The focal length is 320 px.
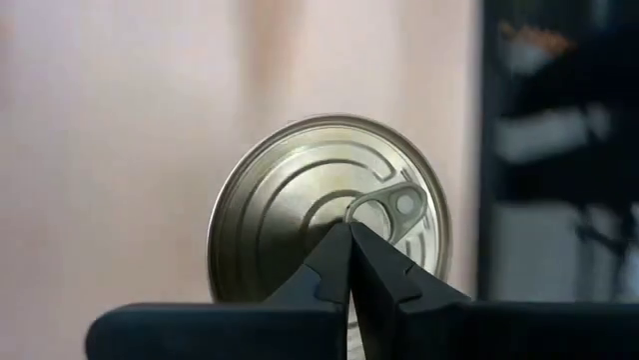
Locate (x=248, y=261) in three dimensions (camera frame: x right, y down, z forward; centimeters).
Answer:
(-2.6, 2.8, 11.3)

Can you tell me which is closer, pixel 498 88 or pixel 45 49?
pixel 45 49

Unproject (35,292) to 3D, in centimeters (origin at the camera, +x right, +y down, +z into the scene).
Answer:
(-9.4, 3.6, 10.5)

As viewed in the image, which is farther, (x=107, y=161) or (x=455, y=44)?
(x=455, y=44)

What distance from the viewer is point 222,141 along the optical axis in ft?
0.41

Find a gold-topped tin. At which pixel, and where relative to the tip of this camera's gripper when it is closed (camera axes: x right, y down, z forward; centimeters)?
(300,200), offset (-1.8, -1.3, 0.7)

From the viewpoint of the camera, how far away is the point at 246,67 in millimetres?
128

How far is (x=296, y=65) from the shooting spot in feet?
0.44

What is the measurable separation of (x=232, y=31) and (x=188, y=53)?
0.063 feet

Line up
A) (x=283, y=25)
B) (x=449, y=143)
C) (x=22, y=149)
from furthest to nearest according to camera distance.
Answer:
1. (x=449, y=143)
2. (x=283, y=25)
3. (x=22, y=149)

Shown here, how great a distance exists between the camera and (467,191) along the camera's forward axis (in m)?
0.16

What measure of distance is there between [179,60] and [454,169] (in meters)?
0.13

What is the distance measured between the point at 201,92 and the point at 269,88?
26mm

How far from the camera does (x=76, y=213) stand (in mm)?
109

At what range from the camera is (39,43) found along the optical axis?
0.11 meters

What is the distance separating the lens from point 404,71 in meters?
0.15

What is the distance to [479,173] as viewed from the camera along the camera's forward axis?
0.547ft

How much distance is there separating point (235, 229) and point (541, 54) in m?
0.19
